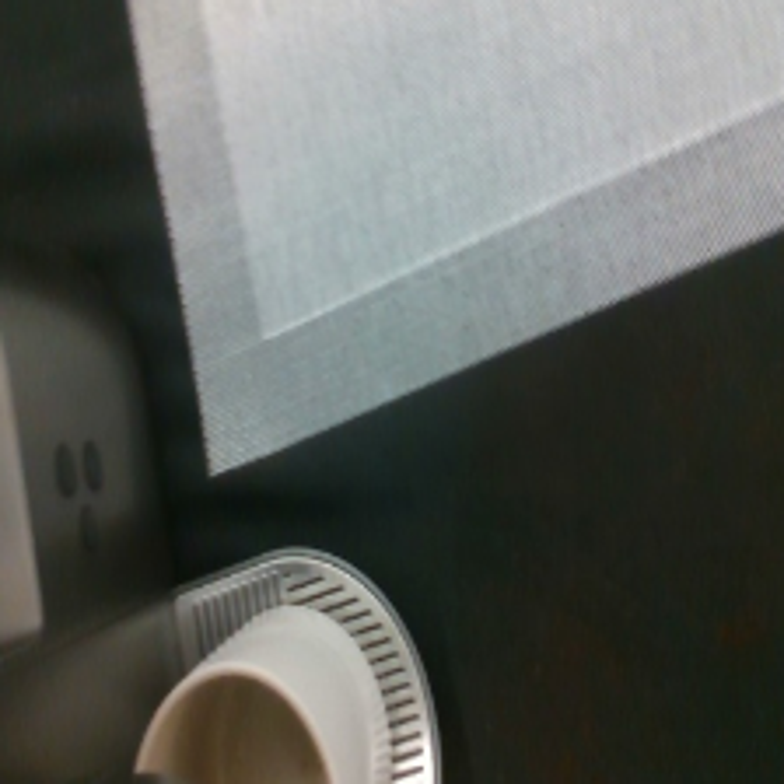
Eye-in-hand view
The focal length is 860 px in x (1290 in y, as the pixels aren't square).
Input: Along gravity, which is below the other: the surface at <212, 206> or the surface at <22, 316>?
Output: the surface at <212, 206>
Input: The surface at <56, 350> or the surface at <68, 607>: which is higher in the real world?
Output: the surface at <68, 607>
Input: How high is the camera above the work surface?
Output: 45.5 cm
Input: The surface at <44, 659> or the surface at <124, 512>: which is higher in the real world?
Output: the surface at <44, 659>
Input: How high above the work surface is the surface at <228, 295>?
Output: 0.0 cm
